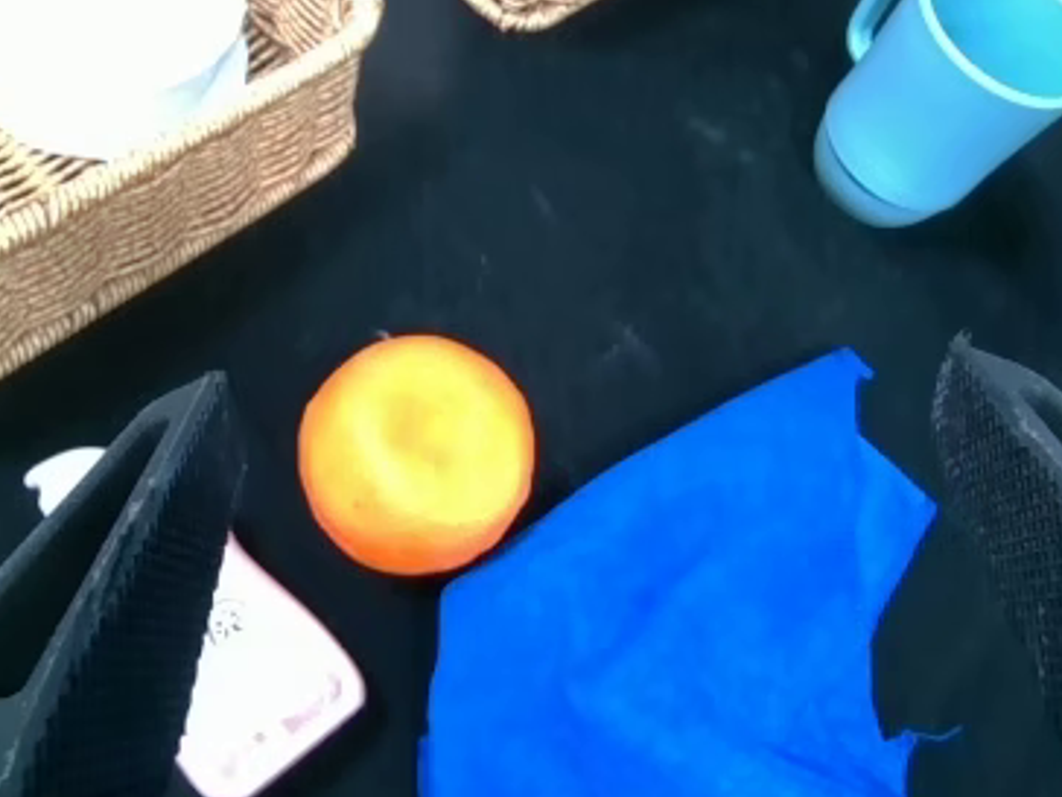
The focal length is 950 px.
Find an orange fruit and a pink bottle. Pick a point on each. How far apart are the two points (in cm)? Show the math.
Orange fruit: pixel (421, 453), depth ≈ 27.7 cm
Pink bottle: pixel (261, 705), depth ≈ 25.8 cm
Offset in the image plane ≈ 8.0 cm
Depth offset = 27.7 − 25.8 = 1.9 cm
Distance = √(offset in the image plane² + depth offset²) = √(8.0² + 1.9²) = 8.2 cm
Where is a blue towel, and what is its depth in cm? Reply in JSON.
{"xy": [690, 661], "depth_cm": 28.8}
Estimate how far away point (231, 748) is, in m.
0.252
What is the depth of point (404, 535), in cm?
27.8
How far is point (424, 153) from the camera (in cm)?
38.2
